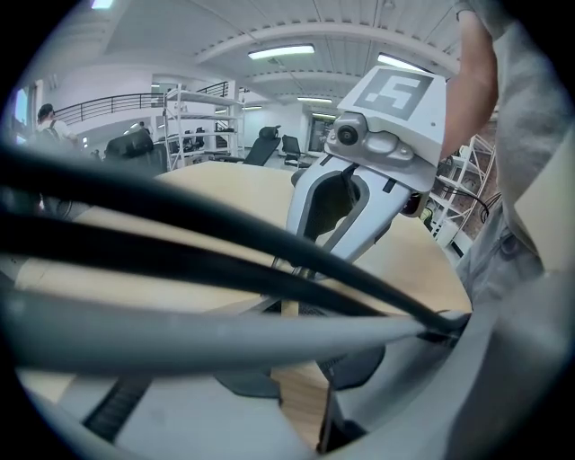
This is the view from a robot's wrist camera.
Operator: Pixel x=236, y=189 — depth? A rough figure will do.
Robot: 0.34 m.
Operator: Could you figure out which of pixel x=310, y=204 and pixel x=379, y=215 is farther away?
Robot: Pixel x=310, y=204.
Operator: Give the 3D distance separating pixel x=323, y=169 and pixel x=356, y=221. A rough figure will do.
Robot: 0.06 m.
